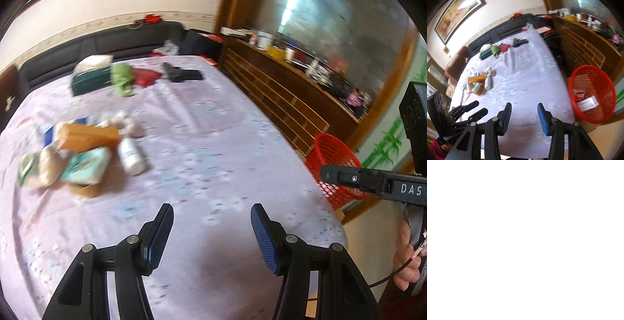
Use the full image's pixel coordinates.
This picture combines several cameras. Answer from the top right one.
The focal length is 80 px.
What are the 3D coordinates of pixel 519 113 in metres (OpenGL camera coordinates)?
(-0.015, -0.098, -0.243)

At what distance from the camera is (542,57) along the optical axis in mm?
340

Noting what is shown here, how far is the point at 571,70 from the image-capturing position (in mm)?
821

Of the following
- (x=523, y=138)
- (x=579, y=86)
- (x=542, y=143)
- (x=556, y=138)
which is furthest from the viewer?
(x=579, y=86)

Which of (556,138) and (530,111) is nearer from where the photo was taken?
(556,138)

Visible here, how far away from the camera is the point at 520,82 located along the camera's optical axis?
1.010 ft

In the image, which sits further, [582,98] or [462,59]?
[462,59]

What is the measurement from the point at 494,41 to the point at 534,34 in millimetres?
1212

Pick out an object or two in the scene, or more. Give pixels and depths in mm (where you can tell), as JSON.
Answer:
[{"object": "white box", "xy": [587, 103], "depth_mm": 219}, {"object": "red basket", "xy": [599, 78]}]

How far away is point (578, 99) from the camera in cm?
27.1

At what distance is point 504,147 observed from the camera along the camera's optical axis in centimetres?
18.7

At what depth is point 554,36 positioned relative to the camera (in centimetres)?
85.6

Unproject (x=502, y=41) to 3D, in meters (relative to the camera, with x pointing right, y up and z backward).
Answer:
(-0.216, 0.447, -0.654)

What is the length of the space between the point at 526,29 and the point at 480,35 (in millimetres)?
1208

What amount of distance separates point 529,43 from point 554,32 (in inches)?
29.00

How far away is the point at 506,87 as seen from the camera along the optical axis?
32.0 centimetres

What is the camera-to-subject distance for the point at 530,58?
36.9cm

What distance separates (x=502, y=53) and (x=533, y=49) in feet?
0.80
